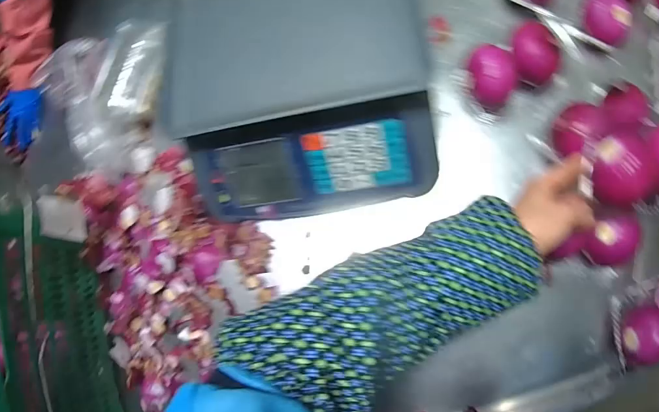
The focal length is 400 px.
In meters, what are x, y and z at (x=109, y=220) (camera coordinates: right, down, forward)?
(-0.359, 0.039, 0.585)

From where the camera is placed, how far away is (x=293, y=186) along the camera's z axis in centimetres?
49.7

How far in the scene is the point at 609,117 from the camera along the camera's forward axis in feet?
1.266

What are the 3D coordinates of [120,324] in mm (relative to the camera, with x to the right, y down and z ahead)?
(-329, 194, 546)

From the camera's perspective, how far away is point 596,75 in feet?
1.496

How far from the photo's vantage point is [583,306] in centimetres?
42.0

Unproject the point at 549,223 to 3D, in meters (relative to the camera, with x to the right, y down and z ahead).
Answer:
(0.177, 0.020, 0.293)

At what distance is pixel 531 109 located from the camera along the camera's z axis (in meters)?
0.505

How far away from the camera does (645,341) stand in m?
0.349

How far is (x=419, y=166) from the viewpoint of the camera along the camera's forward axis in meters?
0.470

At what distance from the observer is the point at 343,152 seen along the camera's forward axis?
1.526ft

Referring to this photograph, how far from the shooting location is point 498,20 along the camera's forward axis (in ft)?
1.711
